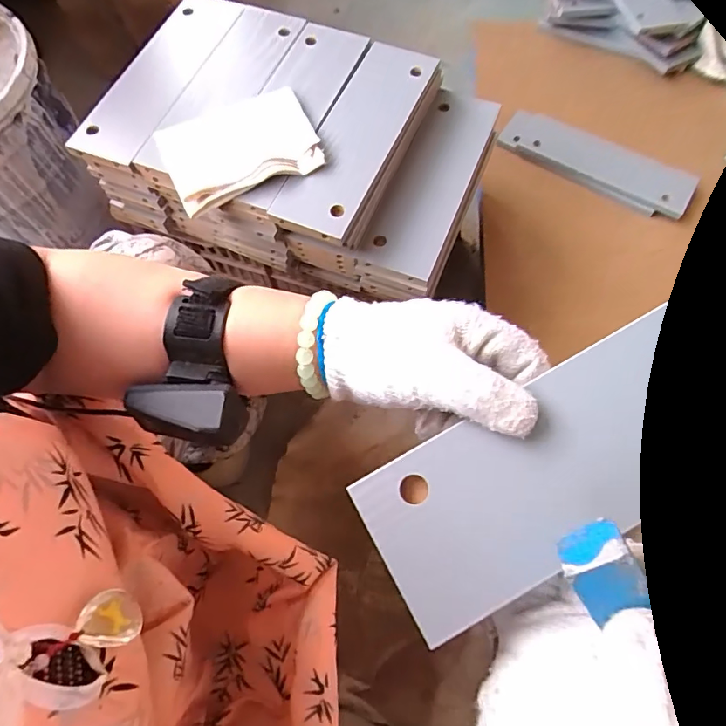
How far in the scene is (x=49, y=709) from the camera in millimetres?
181

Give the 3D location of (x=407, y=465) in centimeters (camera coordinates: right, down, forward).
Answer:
(2.2, 5.2, 24.8)

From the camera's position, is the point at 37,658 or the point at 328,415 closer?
the point at 37,658

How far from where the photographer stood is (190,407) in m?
0.28

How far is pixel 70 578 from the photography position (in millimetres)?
218

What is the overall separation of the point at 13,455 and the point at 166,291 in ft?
0.38

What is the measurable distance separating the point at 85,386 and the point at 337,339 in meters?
0.17

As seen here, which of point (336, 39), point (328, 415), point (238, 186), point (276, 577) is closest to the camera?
point (276, 577)

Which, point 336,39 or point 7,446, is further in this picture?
point 336,39

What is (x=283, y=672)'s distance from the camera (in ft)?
1.30

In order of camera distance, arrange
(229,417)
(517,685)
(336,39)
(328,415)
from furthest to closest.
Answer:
(328,415) → (336,39) → (229,417) → (517,685)

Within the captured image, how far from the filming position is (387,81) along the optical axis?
58.1 cm

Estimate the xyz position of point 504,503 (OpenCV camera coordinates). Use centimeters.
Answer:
(6.8, 6.7, 23.5)

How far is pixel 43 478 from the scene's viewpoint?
0.23 metres

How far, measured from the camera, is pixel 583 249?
0.73 metres

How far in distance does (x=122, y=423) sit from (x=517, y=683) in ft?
0.98

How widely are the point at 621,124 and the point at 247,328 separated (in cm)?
102.6

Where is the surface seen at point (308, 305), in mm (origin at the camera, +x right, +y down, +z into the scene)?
(-31, -32, 278)

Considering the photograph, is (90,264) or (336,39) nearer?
(90,264)

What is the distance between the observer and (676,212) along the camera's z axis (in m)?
0.73

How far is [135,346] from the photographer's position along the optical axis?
291mm

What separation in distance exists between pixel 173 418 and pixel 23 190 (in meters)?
0.54

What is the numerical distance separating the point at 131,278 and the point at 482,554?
25.0 centimetres
